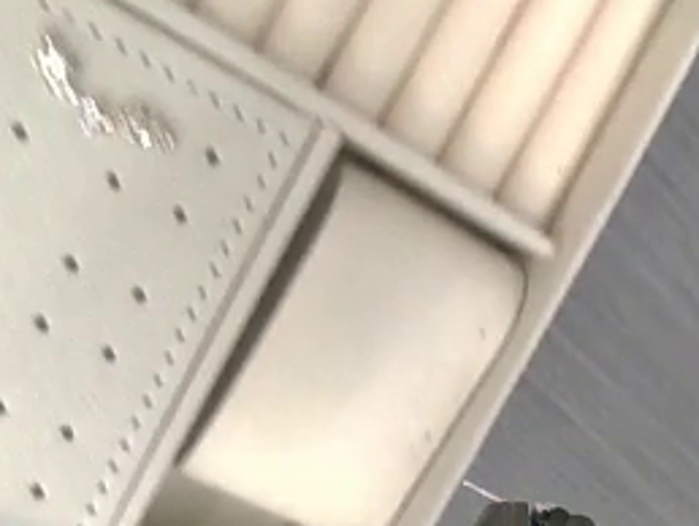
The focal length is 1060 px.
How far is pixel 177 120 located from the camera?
19.8 cm

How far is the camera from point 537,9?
0.21 m

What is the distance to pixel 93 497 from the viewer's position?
0.665 feet

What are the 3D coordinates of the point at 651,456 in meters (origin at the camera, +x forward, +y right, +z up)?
(0.311, 0.091, -0.059)

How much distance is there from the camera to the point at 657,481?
1.027ft

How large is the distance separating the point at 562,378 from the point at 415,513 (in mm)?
102

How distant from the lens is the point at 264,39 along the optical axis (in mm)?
204

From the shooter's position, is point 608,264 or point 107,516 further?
point 608,264

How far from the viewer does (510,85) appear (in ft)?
0.70

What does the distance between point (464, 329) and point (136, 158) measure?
2.65 inches

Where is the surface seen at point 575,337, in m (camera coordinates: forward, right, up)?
(0.300, 0.064, -0.021)

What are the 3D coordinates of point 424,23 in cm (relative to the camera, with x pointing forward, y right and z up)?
(20.9, 1.5, 4.5)

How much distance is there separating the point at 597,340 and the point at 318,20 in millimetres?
139

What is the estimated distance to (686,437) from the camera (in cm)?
31.3

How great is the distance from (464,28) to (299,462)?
0.295 ft

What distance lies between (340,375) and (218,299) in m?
0.03

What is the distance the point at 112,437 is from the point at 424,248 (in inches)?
2.66

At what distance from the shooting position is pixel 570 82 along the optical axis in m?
0.22

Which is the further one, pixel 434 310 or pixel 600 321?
pixel 600 321

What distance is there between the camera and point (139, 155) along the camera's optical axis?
0.20m

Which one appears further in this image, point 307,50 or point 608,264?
point 608,264
